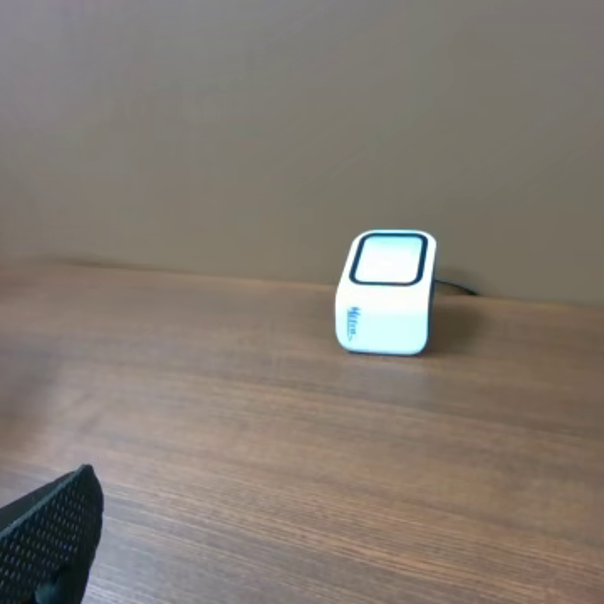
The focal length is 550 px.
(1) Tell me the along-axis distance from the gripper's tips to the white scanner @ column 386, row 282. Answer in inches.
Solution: ~16.2 inches.
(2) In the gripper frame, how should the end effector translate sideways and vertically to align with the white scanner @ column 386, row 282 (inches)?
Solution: 0.8 inches right; 5.1 inches down.
